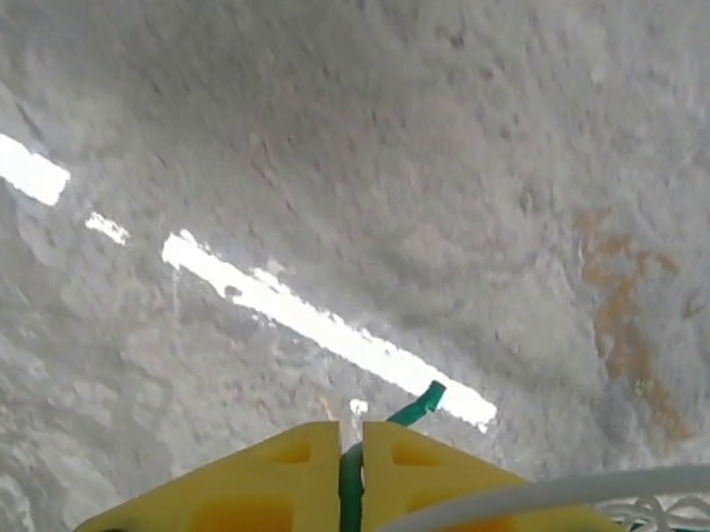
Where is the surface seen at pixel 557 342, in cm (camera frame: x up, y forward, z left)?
(-1.6, 15.0, -4.4)

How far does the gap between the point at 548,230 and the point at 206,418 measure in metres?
0.08

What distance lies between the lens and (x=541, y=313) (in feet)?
0.48

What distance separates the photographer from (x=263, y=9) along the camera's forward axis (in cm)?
10.9

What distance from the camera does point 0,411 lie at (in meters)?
0.14

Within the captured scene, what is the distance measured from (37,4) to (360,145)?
0.194 ft

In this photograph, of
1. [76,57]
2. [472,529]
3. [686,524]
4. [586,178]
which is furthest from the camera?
[686,524]

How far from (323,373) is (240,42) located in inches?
2.81

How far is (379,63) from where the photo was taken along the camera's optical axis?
11.6 centimetres

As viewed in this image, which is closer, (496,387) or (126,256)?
(126,256)

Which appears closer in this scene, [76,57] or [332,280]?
[76,57]

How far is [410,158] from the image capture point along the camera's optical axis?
125 millimetres

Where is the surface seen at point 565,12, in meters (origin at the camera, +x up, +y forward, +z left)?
(0.044, 0.115, -0.037)

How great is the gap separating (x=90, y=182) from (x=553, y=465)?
0.407ft

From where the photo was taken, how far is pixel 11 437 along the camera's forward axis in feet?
0.48

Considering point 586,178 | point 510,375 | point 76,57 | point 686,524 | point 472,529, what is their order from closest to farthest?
1. point 472,529
2. point 76,57
3. point 586,178
4. point 510,375
5. point 686,524

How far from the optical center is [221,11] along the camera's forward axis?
0.357 feet

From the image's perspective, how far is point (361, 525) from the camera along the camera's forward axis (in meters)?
0.07

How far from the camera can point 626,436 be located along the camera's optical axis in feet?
0.55

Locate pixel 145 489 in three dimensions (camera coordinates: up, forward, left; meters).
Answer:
(-0.051, 0.158, 0.048)

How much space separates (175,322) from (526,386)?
3.07 inches

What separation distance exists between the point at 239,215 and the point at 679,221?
0.09 metres
